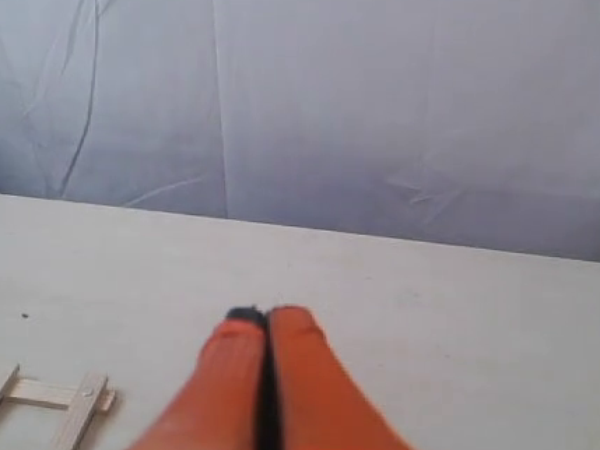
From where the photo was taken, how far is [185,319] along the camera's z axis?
2.031 ft

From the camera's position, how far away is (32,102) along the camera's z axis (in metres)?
0.87

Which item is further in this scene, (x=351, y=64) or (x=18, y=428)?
(x=351, y=64)

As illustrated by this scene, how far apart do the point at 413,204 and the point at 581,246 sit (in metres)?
0.19

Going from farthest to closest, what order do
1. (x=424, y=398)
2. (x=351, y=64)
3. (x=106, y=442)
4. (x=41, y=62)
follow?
1. (x=41, y=62)
2. (x=351, y=64)
3. (x=424, y=398)
4. (x=106, y=442)

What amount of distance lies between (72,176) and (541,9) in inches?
24.36

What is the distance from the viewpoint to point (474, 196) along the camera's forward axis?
80.0 centimetres

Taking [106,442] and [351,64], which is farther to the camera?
[351,64]

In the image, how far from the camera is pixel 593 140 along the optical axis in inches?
28.81

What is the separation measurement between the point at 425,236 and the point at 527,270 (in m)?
0.17

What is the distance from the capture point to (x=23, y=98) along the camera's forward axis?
0.87 meters

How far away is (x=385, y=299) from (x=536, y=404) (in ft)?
0.52

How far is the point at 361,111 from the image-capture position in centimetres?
76.8

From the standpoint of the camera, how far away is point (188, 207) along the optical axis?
0.91 m

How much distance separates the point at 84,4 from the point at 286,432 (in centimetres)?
78.2

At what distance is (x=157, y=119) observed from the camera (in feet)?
2.75

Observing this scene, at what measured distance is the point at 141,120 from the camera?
844 millimetres

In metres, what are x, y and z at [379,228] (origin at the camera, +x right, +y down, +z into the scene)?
(0.098, 0.004, 0.853)

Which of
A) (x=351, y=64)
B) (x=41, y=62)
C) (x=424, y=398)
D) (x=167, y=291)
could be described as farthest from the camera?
(x=41, y=62)

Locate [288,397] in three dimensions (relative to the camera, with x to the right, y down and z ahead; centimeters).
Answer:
(-0.1, 2.2, 8.8)

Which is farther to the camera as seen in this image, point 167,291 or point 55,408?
point 167,291

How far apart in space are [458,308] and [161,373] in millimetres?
271

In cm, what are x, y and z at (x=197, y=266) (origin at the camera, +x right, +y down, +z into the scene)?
(-10.2, 4.1, 68.7)
